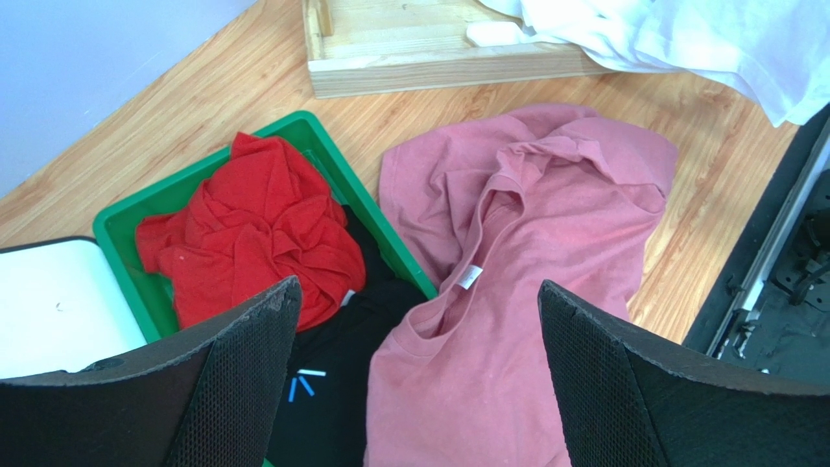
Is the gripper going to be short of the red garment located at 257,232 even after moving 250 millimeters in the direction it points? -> No.
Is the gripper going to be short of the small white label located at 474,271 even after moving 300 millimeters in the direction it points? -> No.
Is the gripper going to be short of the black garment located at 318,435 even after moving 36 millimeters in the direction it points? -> No.
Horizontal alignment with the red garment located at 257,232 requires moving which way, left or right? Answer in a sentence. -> The lateral correction needed for the red garment located at 257,232 is to the left.
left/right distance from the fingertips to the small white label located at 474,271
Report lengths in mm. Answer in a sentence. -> The sideways correction needed to align the end effector with the small white label located at 474,271 is 52 millimeters right.
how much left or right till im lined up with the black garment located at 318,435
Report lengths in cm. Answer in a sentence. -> The left/right gap between the gripper fingers and the black garment located at 318,435 measures 9.3 centimeters left.
